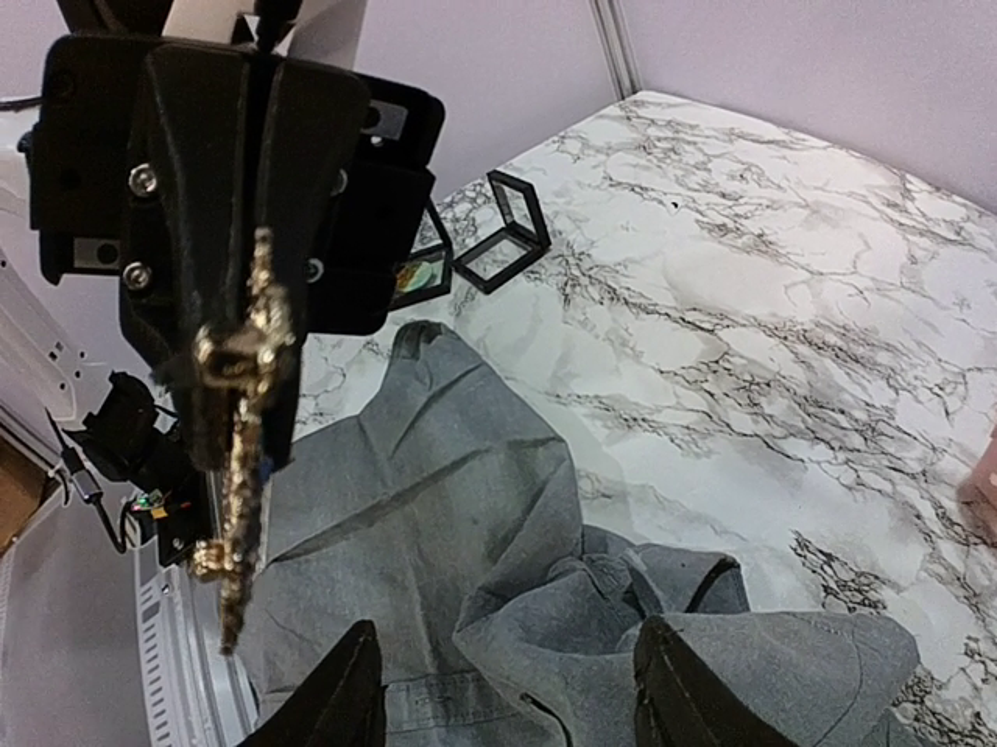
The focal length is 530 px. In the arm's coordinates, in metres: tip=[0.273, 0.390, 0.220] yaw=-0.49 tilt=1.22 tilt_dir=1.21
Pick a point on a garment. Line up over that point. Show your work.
Garment: at (427, 512)
Where the gripper would land: (507, 645)
Gap right in the picture: about -0.100 m
Gap up in the picture: about 0.124 m
Picture right, in the arm's axes = (cos(yaw), sin(yaw)) = (cos(-0.49), sin(-0.49)) = (0.882, -0.471)
Picture up, in the arm's axes = (-sin(yaw), cos(yaw)) = (0.471, 0.882)
Move = gap right * picture right + gap up * picture up = -0.100 * (0.882, -0.471) + 0.124 * (0.471, 0.882) = (-0.030, 0.156) m
Target = tip + move = (0.273, 0.390) + (-0.030, 0.156) = (0.243, 0.546) m
Distance to move = sqrt((-0.030)^2 + 0.156^2) = 0.159 m
Lined up already (within 0.02 m)? 0.159 >= 0.02, so no
